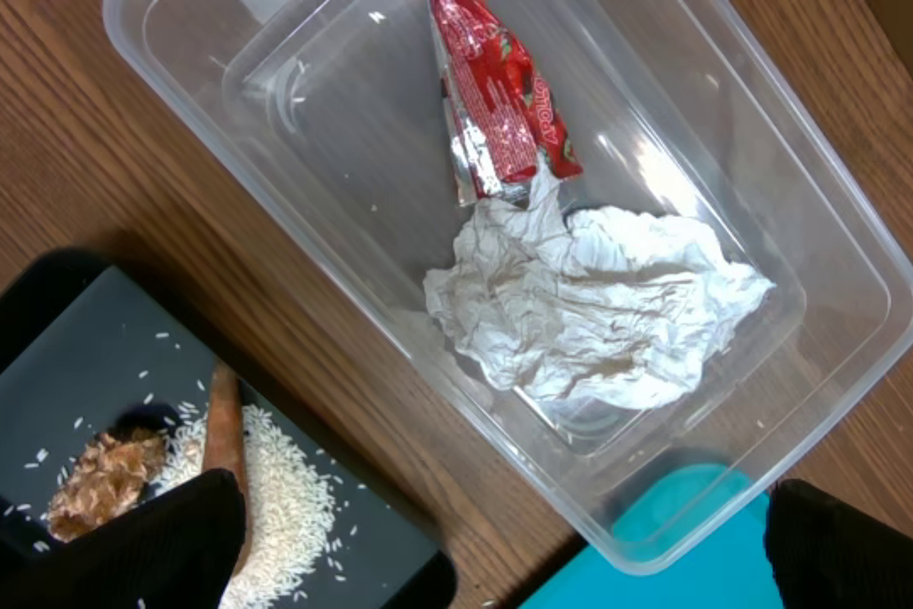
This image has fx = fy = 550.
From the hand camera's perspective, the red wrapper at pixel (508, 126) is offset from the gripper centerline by 3.3cm up.
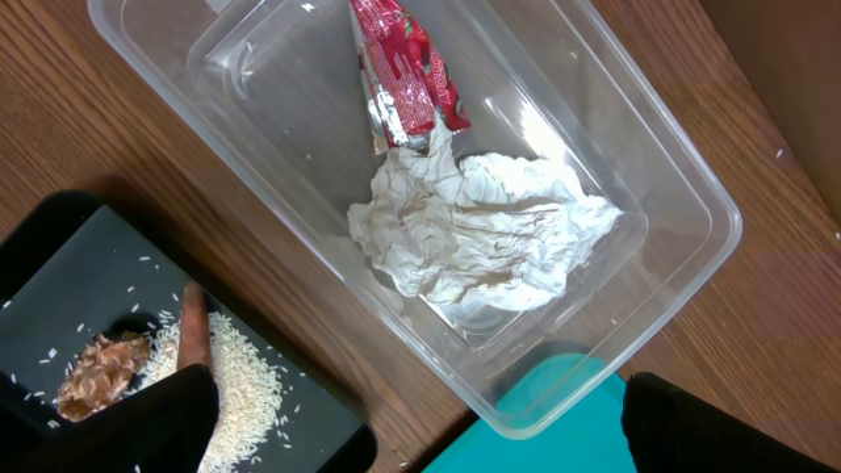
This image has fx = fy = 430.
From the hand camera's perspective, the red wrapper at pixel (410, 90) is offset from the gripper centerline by 3.7cm up.
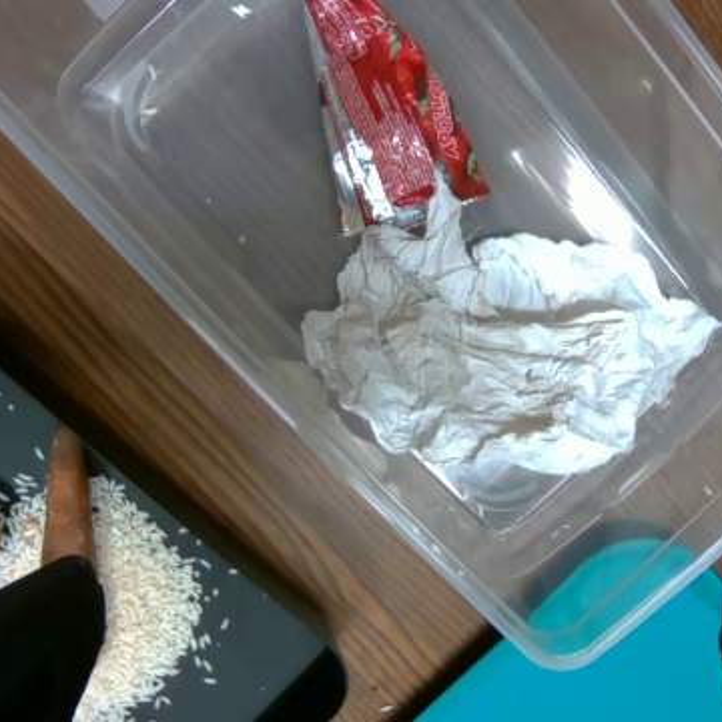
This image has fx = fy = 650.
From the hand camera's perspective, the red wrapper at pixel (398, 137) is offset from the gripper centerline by 3.8cm up.
